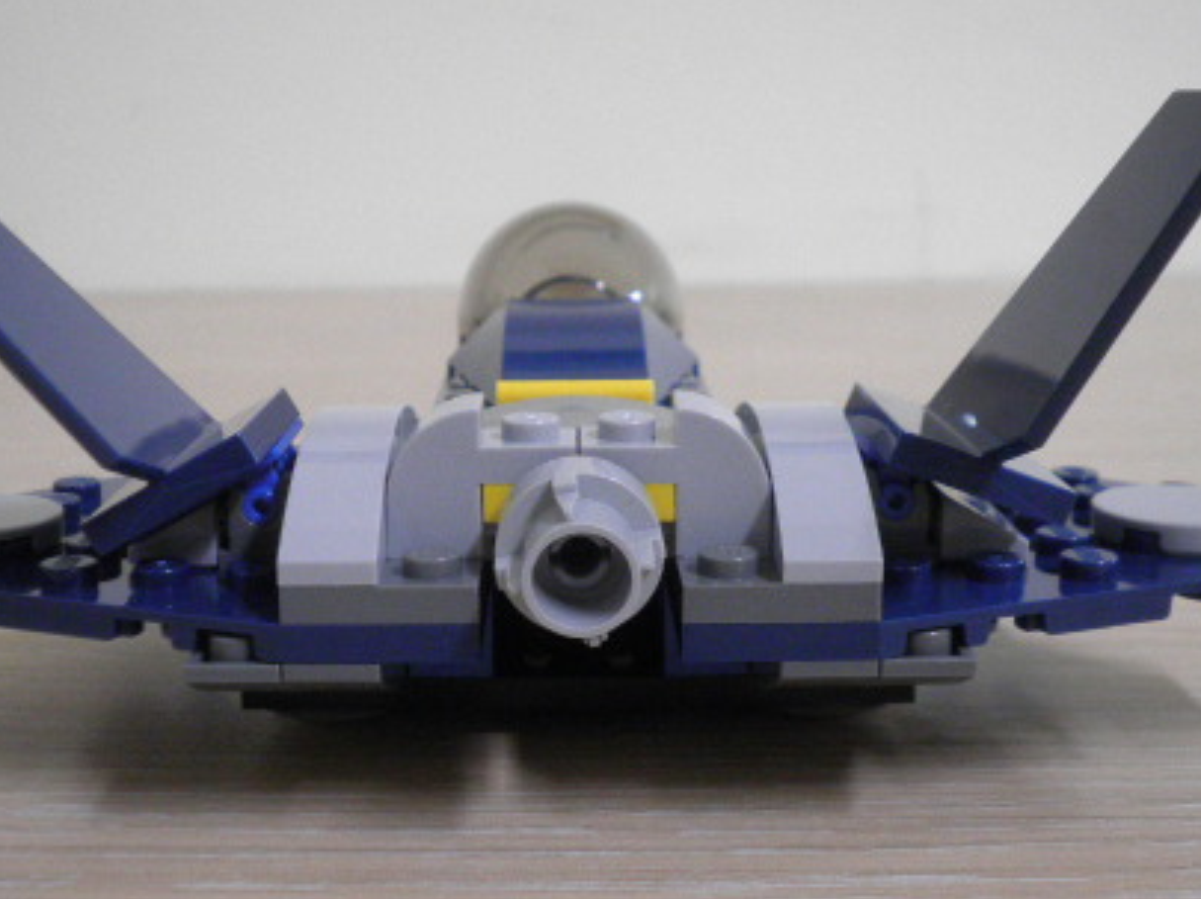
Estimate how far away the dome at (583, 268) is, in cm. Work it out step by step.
Edge pixels: (459, 297), (678, 290)
True size ≈ 3.2 cm
Apparent size = √((678 - 459)² + (297 - 290)²) = 219 px
Focal length ≈ 1700 px
Depth = focal length · true size / apparent size = 1700 · 3.2 / 219 = 24.8 cm
